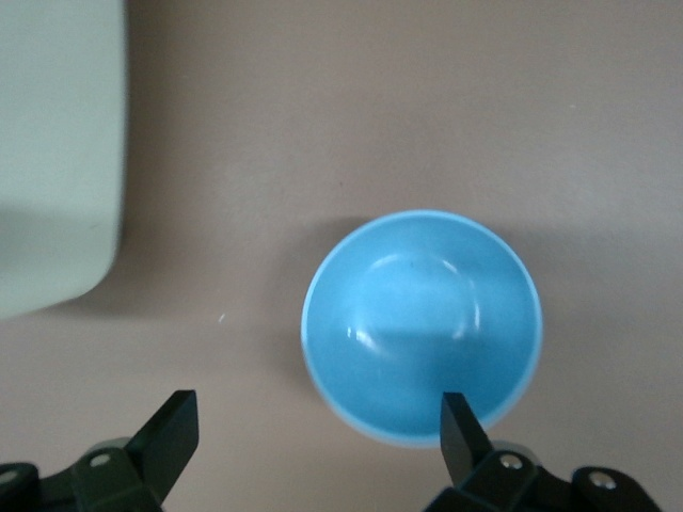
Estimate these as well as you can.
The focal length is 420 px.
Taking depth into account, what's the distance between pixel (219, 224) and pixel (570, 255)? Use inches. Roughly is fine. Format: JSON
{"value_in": 9}
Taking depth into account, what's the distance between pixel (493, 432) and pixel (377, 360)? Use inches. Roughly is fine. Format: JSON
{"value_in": 4}
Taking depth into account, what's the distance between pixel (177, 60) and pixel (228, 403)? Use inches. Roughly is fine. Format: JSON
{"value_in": 9}
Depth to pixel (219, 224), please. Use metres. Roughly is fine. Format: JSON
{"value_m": 0.28}
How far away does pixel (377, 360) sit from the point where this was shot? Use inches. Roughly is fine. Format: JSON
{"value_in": 11}
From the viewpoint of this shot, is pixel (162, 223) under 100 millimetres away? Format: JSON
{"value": false}
